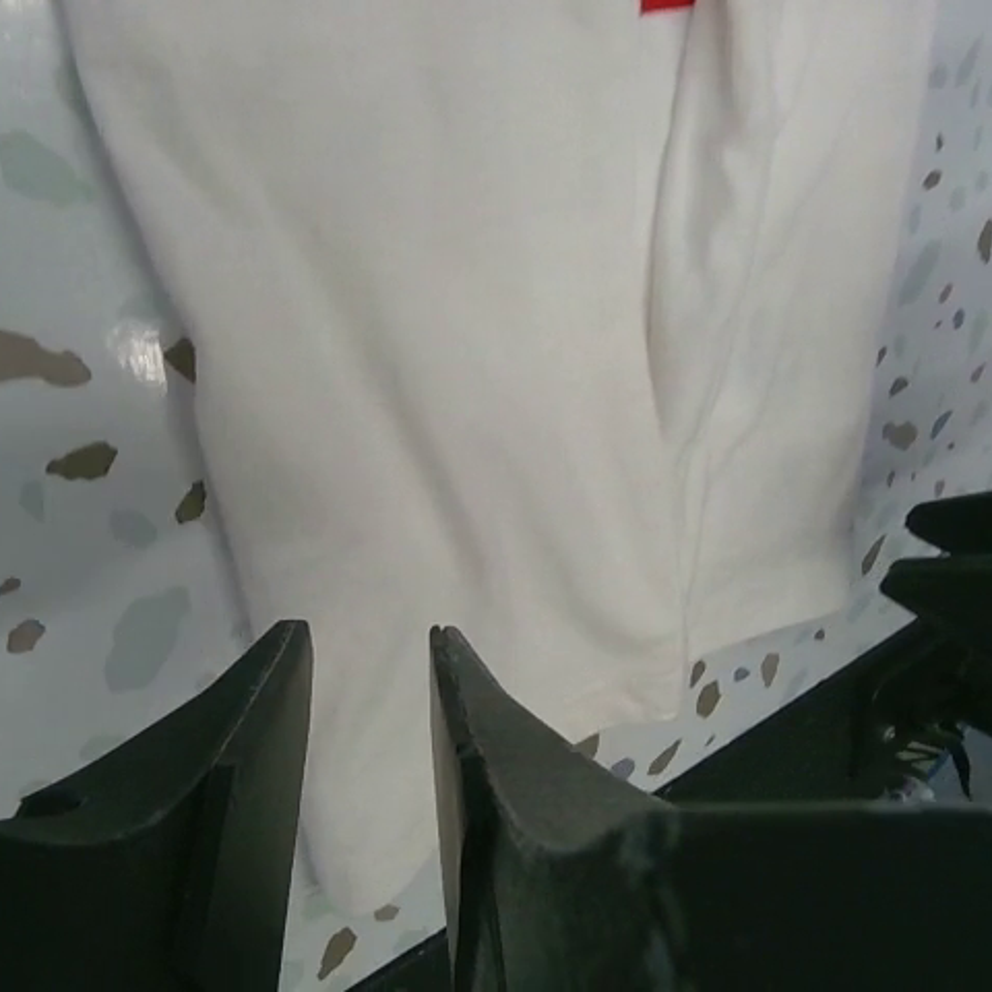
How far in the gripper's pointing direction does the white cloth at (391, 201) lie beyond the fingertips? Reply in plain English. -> Something like 87mm.
